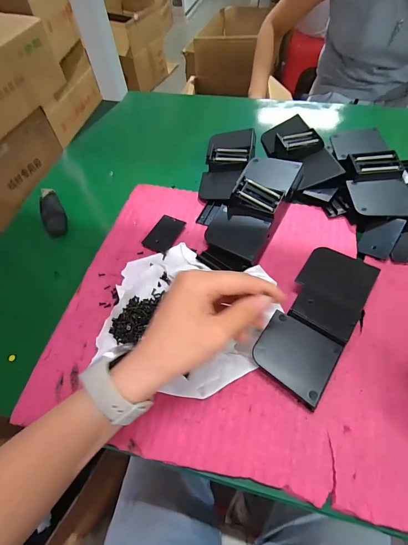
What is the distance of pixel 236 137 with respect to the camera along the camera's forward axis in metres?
0.502

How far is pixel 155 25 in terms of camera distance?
1836 mm

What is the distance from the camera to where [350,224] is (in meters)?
0.396

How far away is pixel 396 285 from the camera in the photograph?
34.7 cm

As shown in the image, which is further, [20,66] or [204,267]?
[20,66]

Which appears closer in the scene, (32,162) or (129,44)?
(32,162)

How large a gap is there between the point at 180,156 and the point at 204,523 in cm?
64.1

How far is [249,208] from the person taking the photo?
15.23 inches

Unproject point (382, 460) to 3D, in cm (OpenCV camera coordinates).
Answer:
(14.9, 15.7, 25.9)

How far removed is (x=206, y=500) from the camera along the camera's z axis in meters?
0.481

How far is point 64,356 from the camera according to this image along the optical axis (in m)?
0.326

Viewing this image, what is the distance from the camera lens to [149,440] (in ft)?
0.926

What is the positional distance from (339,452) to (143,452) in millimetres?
170

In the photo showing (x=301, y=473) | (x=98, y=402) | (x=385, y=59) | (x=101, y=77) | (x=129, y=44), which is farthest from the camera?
(x=129, y=44)

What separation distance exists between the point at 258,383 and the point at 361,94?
0.840 m

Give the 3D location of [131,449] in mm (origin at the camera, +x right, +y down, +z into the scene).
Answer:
(-65, 159, 280)

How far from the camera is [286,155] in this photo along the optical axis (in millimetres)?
463

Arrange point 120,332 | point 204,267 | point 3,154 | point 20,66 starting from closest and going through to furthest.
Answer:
point 120,332 → point 204,267 → point 20,66 → point 3,154

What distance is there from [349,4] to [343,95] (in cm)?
19.3

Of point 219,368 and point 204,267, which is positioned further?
point 204,267

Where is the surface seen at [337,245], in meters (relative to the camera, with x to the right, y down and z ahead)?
(0.163, -0.033, 0.380)

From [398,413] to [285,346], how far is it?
0.369 feet

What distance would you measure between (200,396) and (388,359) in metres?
0.186
